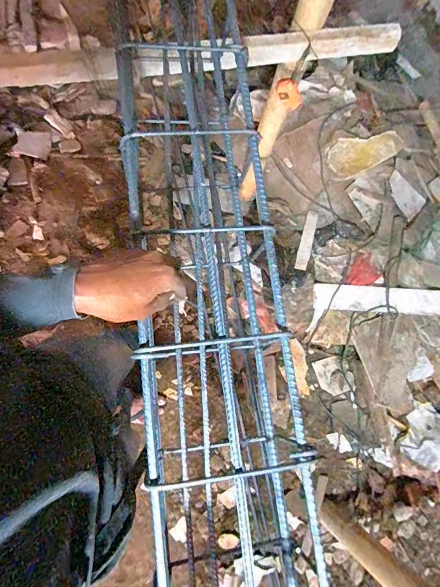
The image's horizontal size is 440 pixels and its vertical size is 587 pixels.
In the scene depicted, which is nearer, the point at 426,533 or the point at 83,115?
the point at 426,533

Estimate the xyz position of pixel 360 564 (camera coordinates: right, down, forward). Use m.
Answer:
(0.459, 0.883, 1.214)

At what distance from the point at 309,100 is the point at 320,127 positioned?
137 mm

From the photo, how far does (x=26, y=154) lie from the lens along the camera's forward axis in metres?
1.46

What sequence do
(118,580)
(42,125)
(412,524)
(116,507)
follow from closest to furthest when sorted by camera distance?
(116,507), (118,580), (412,524), (42,125)

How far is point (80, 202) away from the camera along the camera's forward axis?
145.5 centimetres

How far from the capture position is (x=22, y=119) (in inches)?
58.99

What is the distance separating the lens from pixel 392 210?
146.9 cm

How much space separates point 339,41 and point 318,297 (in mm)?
851

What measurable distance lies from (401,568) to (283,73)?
5.097ft

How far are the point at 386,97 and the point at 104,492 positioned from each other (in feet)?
5.74

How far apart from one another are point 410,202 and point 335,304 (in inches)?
21.73

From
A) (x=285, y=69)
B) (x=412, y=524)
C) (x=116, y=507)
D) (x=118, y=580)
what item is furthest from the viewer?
(x=412, y=524)

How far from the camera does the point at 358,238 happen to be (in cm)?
141.2

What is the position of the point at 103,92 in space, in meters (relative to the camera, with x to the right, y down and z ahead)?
(-0.547, -0.947, 1.574)

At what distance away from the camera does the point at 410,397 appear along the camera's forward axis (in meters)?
1.35

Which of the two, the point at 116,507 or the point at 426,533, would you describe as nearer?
the point at 116,507

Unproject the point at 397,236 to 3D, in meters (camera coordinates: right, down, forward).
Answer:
(0.719, -0.238, 1.444)

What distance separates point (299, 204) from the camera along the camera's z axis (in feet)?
4.72

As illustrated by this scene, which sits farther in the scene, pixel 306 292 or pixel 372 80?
pixel 372 80

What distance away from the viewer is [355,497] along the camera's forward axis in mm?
1292

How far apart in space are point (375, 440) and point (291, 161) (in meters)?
1.13

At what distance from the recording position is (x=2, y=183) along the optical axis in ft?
4.58
